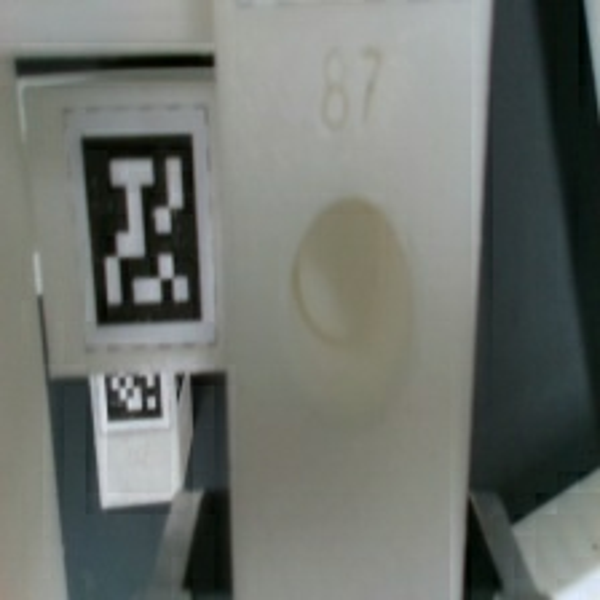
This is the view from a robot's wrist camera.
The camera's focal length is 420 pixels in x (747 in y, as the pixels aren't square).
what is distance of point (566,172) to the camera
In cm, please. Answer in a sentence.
Measured from the camera, point (566,172) is 17.8 centimetres away.

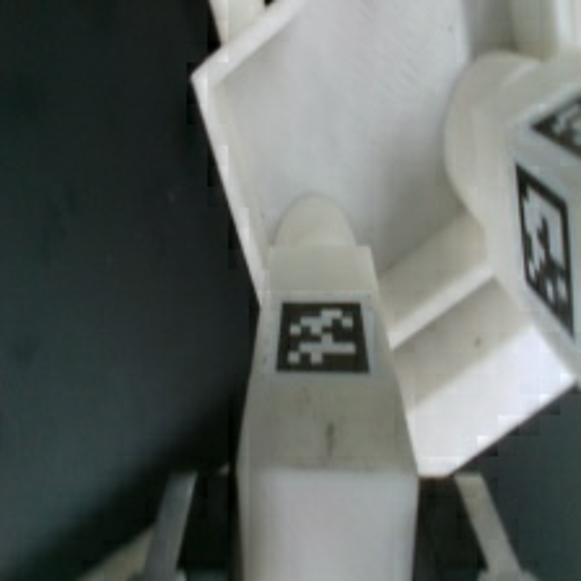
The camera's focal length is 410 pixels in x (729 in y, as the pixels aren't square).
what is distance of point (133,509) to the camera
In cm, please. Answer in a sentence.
Measured from the camera, point (133,509) is 17.8 centimetres away.

